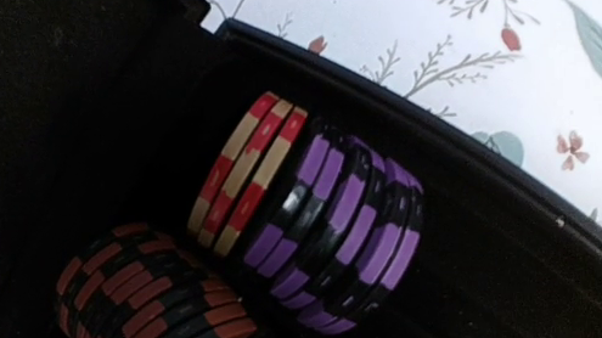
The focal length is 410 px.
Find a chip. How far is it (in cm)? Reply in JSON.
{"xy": [221, 167], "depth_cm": 8.0}
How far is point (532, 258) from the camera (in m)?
0.074
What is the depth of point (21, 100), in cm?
9.2
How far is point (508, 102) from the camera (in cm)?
9.9
